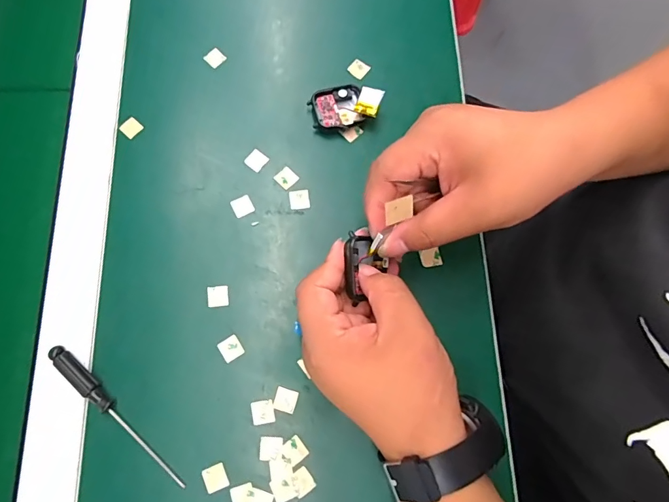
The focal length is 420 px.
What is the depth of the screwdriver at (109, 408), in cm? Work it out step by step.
Opposite edges: (52, 347), (183, 489)
True size across the view ≈ 13.5 cm
Size in the image = √((183 - 52)² + (489 - 347)²) = 193 px
Distance from the camera = focal length · true size / size in the image = 420 · 13.5 / 193 = 29.4 cm
